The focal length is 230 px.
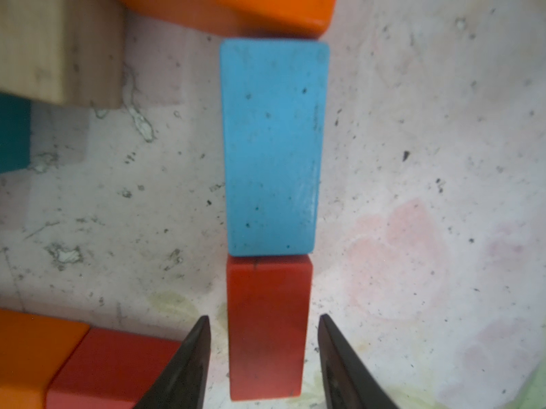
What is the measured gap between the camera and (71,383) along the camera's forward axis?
3.45 inches

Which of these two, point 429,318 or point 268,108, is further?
point 429,318

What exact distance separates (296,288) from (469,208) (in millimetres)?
94

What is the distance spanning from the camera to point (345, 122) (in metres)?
0.093

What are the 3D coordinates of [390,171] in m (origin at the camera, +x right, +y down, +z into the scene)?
(0.051, -0.014, 0.102)

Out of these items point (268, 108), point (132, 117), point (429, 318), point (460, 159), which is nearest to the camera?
point (268, 108)

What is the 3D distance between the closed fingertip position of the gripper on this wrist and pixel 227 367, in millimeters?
52

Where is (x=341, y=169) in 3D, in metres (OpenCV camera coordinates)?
(0.029, -0.014, 0.099)

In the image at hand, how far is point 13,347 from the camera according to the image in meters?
0.090

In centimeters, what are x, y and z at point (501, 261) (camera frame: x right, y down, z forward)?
(11.9, 2.8, 12.4)

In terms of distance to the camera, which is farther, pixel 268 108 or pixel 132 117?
pixel 132 117

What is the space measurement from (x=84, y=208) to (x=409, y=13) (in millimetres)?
143

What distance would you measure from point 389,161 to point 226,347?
118mm

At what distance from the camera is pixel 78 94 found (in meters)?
0.059

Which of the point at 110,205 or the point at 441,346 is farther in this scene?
the point at 441,346

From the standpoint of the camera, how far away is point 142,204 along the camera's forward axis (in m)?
0.094

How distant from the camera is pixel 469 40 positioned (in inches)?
3.50

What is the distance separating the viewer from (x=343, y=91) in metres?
0.089

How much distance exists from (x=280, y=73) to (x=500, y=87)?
0.324 ft

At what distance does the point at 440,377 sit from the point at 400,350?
0.126 feet

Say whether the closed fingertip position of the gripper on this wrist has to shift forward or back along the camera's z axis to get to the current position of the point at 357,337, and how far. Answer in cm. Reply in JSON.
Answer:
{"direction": "forward", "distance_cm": 3.4}

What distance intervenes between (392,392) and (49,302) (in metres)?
0.195

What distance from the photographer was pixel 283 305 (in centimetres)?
8.2

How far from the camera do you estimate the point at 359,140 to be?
9.6 centimetres

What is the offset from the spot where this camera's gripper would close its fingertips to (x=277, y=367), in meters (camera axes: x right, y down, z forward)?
(0.005, 0.011, -0.005)

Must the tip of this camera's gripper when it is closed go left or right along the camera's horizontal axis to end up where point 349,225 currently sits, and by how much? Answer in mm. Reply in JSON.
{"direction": "right", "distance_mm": 38}

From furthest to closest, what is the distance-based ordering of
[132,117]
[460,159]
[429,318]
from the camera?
[429,318] → [460,159] → [132,117]
